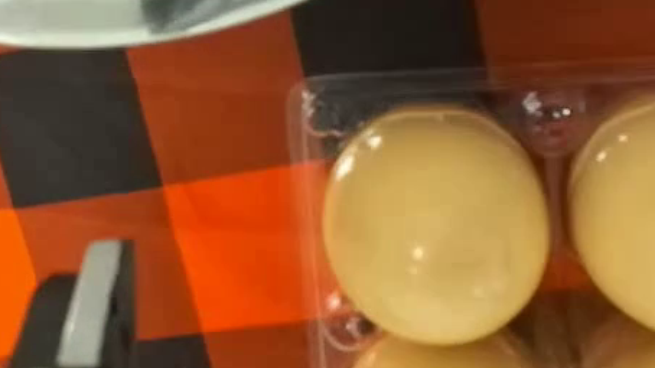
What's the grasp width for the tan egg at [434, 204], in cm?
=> 4.2cm
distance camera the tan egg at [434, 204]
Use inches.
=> 7.6in
